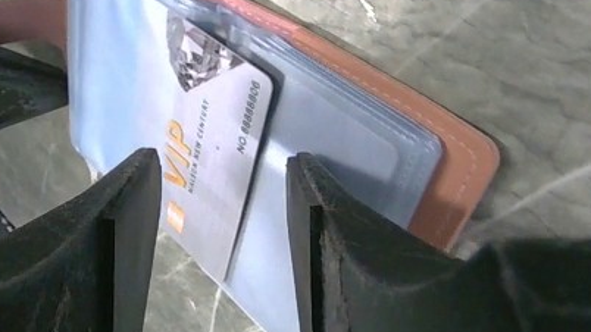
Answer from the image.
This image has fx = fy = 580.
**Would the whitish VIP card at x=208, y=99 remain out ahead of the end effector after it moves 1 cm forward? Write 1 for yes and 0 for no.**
1

